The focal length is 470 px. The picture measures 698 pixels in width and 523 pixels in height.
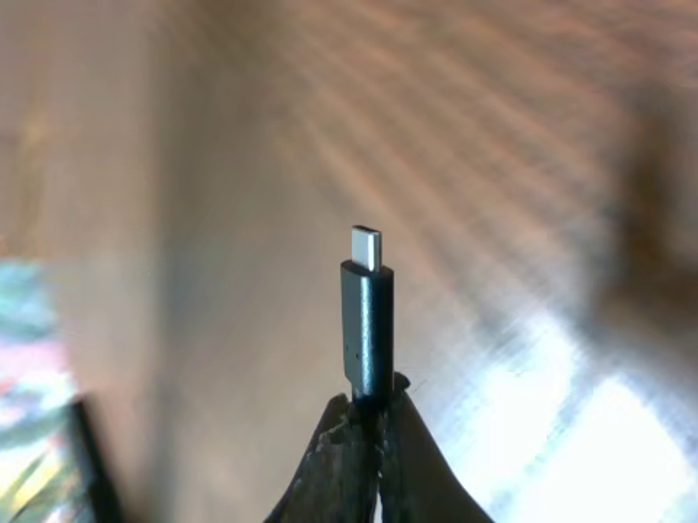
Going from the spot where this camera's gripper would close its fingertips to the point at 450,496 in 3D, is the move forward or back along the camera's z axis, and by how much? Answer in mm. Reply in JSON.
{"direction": "back", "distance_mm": 34}

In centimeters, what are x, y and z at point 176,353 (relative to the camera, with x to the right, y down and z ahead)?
(-11.1, 5.9, 30.5)

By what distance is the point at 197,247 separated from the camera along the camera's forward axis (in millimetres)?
273

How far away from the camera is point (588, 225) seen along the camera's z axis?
110mm

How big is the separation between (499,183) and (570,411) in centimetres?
6.1

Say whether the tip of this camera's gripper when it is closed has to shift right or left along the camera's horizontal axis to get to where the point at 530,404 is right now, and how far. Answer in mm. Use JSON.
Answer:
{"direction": "right", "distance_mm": 46}

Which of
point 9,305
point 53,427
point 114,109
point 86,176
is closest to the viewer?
point 114,109

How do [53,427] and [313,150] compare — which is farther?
[53,427]

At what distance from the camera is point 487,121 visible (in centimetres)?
12.8

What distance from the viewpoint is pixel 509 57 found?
0.122 m

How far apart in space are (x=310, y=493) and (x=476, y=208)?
0.093 metres

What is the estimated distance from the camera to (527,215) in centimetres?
12.1

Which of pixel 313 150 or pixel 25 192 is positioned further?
pixel 25 192

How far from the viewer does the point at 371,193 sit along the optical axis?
0.164m

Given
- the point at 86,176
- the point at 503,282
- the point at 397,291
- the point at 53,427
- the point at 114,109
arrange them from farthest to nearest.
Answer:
1. the point at 53,427
2. the point at 86,176
3. the point at 114,109
4. the point at 397,291
5. the point at 503,282

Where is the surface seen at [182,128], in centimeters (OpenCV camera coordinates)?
(-9.8, -7.9, 27.9)

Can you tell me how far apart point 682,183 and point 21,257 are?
0.885 m

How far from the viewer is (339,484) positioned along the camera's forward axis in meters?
0.066

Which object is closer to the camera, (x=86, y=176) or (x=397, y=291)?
(x=397, y=291)

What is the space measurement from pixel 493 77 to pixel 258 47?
127 mm

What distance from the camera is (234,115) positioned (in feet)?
0.761

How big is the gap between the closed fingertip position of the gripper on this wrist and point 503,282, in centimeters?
5.9

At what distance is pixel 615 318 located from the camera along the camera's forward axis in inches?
4.19

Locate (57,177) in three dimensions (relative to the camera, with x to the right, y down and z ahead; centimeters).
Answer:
(-33.7, -9.7, 54.6)

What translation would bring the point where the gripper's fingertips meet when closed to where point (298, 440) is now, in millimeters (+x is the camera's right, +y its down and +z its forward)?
(-23, 44, 112)

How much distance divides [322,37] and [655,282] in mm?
142

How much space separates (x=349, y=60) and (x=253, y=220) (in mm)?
89
